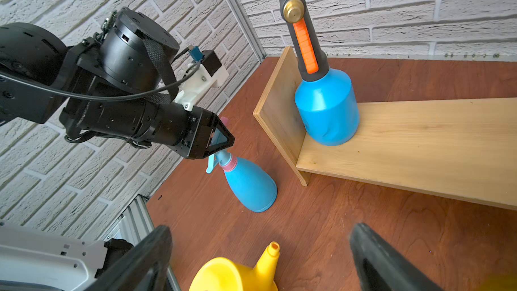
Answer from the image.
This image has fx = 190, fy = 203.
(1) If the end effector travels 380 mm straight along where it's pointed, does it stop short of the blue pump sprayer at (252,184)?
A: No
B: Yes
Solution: A: No
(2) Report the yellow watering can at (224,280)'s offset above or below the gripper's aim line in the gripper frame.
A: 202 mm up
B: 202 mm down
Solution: B: 202 mm down
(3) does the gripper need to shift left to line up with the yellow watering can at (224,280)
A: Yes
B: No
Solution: A: Yes
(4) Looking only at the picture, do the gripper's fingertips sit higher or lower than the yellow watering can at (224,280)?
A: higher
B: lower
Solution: A: higher
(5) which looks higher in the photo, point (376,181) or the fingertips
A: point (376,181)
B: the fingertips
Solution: A: point (376,181)
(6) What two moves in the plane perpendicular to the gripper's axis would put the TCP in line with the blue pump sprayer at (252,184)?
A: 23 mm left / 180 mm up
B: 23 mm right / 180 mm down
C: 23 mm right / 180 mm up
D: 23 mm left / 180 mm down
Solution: D: 23 mm left / 180 mm down
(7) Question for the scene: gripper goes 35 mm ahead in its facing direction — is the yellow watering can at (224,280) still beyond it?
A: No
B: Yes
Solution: B: Yes
